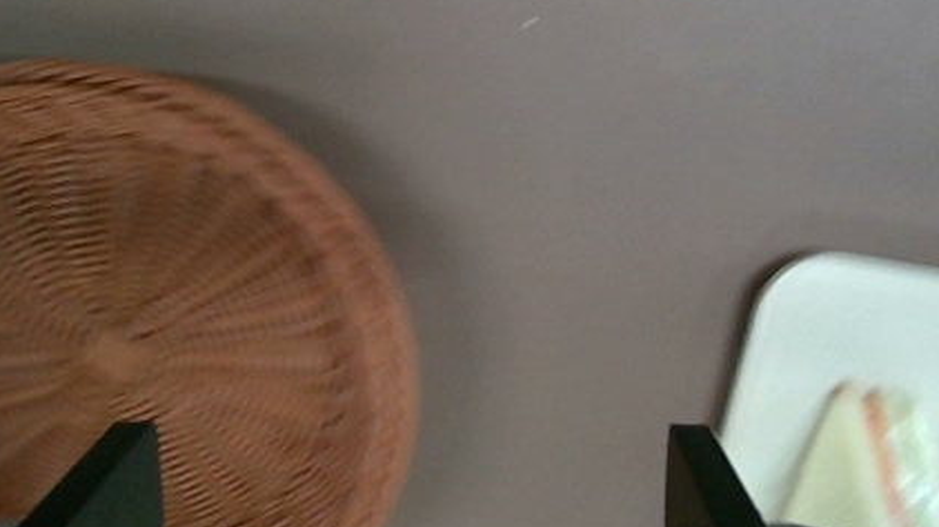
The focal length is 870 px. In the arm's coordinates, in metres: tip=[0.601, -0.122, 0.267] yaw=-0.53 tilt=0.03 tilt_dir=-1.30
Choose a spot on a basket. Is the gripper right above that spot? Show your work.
Basket: pixel (41, 254)
Spot straight below the gripper: (445, 164)
Offset right in the picture: about -0.194 m
Offset up in the picture: about -0.038 m
Picture right, in the arm's axes = (cos(yaw), sin(yaw)) = (cos(-0.53), sin(-0.53)) = (0.863, -0.506)
Picture up, in the arm's axes = (-sin(yaw), cos(yaw)) = (0.506, 0.863)
Move = offset right * picture right + offset up * picture up = -0.194 * (0.863, -0.506) + (-0.038) * (0.506, 0.863) = (-0.187, 0.065) m
Goal = tip + move = (0.601, -0.122) + (-0.187, 0.065) = (0.414, -0.057) m
Distance to move = sqrt((-0.187)^2 + 0.065^2) = 0.198 m
Lined up (within 0.02 m)? 0.198 >= 0.02, so no
